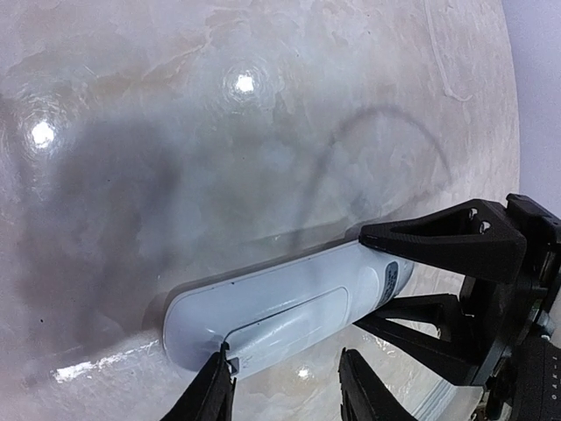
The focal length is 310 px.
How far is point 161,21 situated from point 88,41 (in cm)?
2.7

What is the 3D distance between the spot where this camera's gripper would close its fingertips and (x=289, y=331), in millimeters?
19

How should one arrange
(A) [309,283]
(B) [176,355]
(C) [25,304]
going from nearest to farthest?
(C) [25,304] → (B) [176,355] → (A) [309,283]

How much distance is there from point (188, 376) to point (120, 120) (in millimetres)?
106

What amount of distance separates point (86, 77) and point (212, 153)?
53 mm

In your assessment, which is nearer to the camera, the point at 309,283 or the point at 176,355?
the point at 176,355

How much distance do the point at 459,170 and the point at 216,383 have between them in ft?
0.877

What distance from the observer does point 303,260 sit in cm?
13.4

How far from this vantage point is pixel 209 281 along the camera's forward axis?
0.118 meters

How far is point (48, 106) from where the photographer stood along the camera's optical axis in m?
0.074

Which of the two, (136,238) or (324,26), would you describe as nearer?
(136,238)

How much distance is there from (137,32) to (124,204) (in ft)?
0.196

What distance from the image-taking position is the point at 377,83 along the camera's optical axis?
0.162 m

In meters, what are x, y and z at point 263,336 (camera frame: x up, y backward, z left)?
(-0.045, -0.105, 0.007)

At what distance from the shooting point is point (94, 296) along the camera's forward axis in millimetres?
91

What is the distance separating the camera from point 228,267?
0.122 metres

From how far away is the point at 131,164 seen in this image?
0.094m

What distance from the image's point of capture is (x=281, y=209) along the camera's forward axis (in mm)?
134

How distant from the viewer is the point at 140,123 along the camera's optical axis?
3.68 inches

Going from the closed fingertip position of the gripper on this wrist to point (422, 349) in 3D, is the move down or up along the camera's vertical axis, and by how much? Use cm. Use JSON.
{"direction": "down", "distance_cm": 2.2}

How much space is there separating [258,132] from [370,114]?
74 millimetres

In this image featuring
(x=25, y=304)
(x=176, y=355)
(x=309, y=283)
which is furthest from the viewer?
(x=309, y=283)

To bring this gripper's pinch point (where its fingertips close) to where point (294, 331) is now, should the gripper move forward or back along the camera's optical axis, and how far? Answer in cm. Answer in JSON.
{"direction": "forward", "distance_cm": 2.0}

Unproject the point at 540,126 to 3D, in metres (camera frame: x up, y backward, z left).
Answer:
(0.159, -0.425, -0.488)

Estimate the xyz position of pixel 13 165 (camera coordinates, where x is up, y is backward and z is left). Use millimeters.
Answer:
(14, -69, 83)

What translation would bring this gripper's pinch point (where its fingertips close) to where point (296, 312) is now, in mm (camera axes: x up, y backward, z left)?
(12, -21, -5)

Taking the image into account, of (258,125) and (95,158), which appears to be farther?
(258,125)
